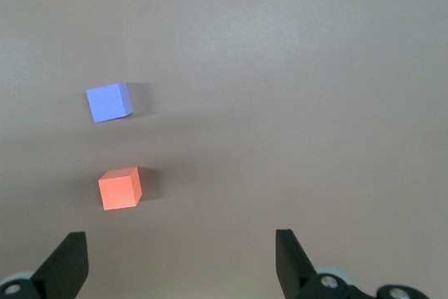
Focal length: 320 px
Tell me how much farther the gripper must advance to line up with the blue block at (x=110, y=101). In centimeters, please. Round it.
42
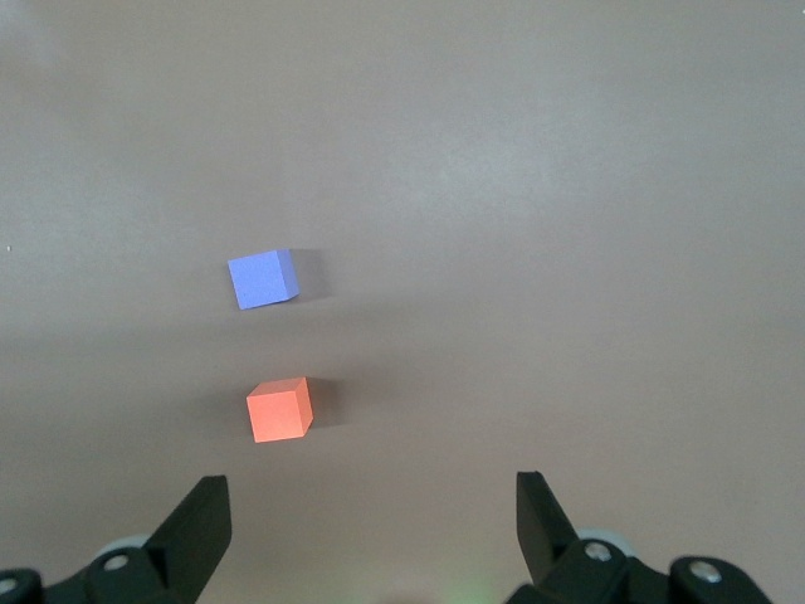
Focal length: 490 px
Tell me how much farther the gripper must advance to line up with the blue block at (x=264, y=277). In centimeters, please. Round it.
42
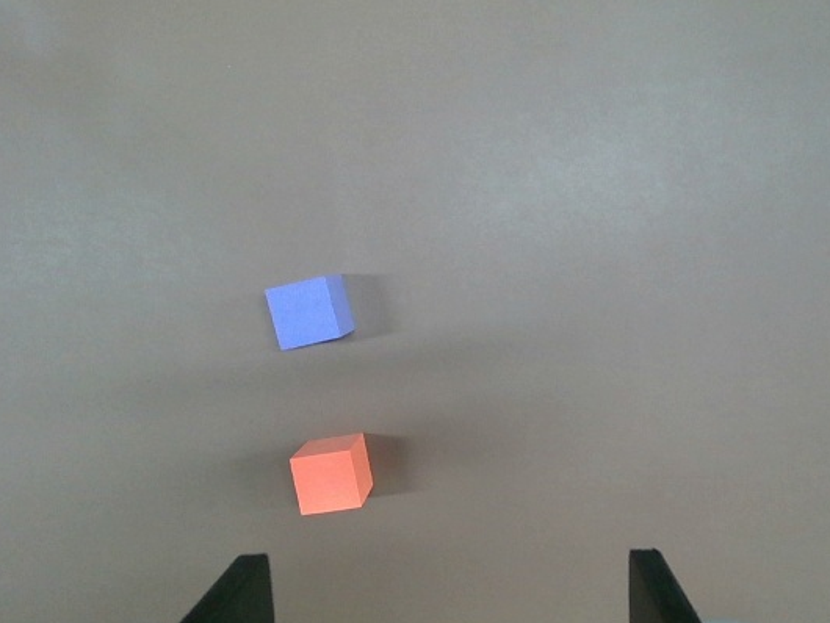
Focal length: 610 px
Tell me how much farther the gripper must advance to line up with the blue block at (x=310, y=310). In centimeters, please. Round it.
42
